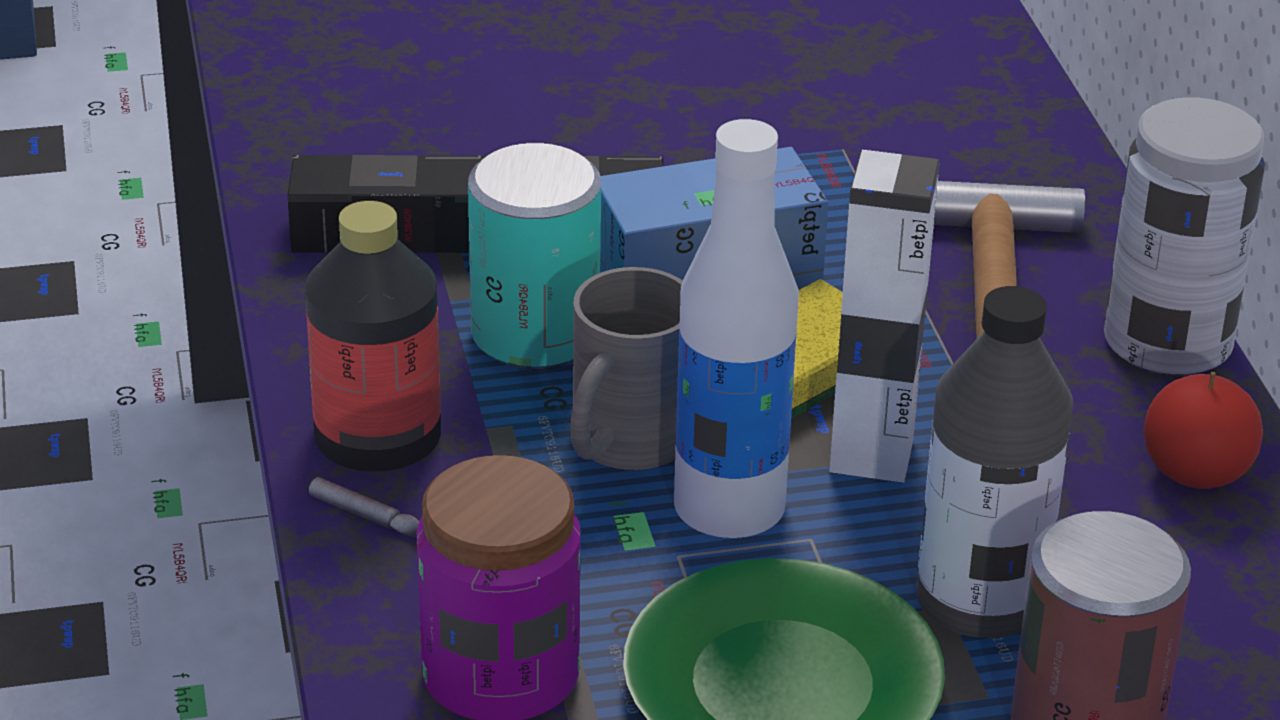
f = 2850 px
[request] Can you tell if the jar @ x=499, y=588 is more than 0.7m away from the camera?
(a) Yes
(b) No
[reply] a
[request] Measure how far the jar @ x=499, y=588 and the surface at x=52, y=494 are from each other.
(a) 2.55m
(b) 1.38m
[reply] b
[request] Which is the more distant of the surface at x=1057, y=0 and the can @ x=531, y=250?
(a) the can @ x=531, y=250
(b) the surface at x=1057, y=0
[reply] b
